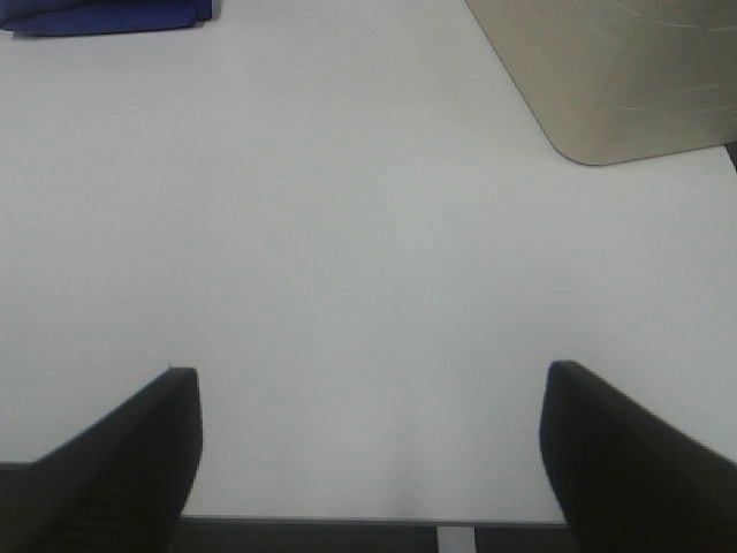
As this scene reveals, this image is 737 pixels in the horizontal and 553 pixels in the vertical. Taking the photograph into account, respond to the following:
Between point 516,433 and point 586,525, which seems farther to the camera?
point 516,433

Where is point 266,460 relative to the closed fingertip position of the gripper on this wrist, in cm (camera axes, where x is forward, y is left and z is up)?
(19.3, 5.5, -7.9)

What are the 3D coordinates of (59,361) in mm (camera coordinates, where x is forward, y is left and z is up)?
(335, 178, -60)

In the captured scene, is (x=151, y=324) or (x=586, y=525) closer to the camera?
(x=586, y=525)

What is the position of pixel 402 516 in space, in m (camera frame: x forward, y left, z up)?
(0.303, -0.018, -0.136)

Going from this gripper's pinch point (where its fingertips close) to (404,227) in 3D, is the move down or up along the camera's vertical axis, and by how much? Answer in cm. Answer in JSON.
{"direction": "up", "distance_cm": 5.2}

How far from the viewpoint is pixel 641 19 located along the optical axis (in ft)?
1.07

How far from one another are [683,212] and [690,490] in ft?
1.34

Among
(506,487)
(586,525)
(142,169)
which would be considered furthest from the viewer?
(142,169)

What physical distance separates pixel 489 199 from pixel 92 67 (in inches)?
12.79

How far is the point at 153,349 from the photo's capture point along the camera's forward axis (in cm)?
34.4

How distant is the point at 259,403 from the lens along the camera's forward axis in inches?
13.01

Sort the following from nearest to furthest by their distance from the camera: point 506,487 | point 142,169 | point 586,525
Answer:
point 586,525
point 506,487
point 142,169

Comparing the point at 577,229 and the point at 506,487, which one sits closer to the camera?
the point at 506,487

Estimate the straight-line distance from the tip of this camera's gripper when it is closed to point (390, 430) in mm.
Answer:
217

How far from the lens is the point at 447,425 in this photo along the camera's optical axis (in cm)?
33.0

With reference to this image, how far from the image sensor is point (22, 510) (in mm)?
69

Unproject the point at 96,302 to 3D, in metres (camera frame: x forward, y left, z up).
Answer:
(0.356, 0.167, -0.028)

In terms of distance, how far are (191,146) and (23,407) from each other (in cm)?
20.4

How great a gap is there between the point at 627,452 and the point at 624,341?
0.31m

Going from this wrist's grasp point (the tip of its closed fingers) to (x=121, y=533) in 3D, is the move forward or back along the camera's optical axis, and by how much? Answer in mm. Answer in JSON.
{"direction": "back", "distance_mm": 36}

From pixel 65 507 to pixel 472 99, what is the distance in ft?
1.50

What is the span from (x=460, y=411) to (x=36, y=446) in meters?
0.23

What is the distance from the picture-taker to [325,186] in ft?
1.37

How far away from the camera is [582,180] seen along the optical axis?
44.0 centimetres

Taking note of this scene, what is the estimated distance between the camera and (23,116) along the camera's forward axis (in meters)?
0.42

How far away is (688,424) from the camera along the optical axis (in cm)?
33.7
